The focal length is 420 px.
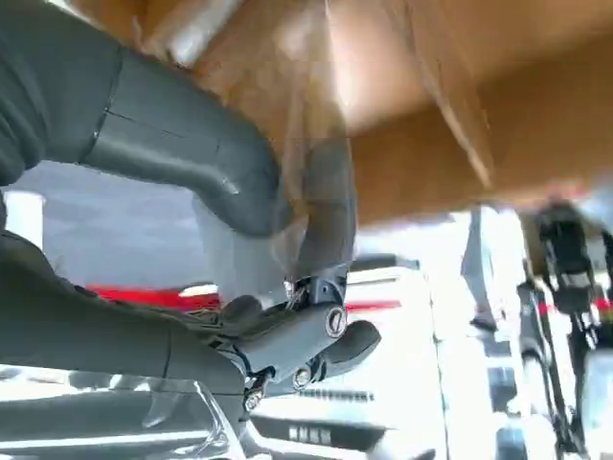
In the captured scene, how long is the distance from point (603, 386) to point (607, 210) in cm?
116.0

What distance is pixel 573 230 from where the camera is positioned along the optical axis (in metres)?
1.73

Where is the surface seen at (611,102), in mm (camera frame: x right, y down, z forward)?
(129, -54, 178)

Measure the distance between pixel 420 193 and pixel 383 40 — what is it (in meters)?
0.08

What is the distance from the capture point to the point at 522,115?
7.72 inches

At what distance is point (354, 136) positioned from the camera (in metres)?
0.24

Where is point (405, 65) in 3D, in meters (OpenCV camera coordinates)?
(0.048, -0.080, 0.204)

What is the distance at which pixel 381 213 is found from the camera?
225mm

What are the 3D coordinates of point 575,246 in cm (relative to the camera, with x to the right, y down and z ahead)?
(109.1, 6.8, 170.8)

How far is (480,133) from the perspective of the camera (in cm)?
19.0

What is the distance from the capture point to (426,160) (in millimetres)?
219

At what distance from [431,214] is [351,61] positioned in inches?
3.35

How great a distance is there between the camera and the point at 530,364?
5.601 feet

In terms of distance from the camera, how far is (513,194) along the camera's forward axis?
0.19m

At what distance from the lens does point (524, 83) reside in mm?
198
